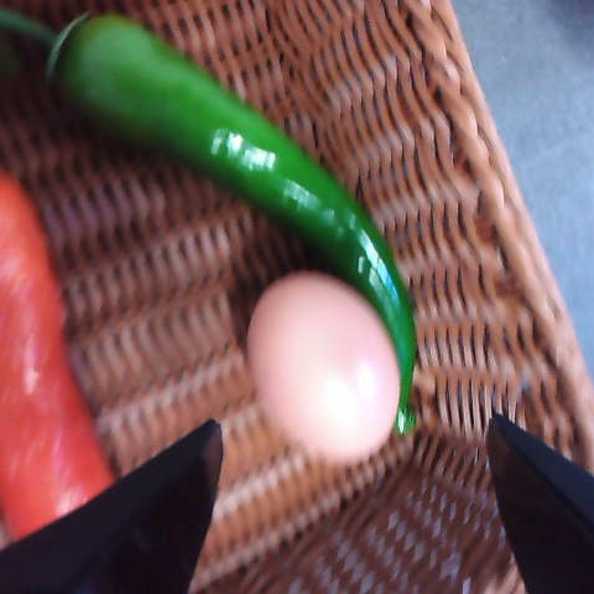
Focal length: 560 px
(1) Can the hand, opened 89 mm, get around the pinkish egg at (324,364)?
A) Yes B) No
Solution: A) Yes
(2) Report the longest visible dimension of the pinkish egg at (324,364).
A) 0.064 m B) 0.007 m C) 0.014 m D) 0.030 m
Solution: A) 0.064 m
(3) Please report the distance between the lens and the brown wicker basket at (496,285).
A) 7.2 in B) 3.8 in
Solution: A) 7.2 in
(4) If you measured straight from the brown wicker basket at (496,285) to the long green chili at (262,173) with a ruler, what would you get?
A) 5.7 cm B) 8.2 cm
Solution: B) 8.2 cm
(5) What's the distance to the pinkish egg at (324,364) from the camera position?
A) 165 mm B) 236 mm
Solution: A) 165 mm
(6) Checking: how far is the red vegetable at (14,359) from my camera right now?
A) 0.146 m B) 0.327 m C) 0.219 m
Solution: A) 0.146 m
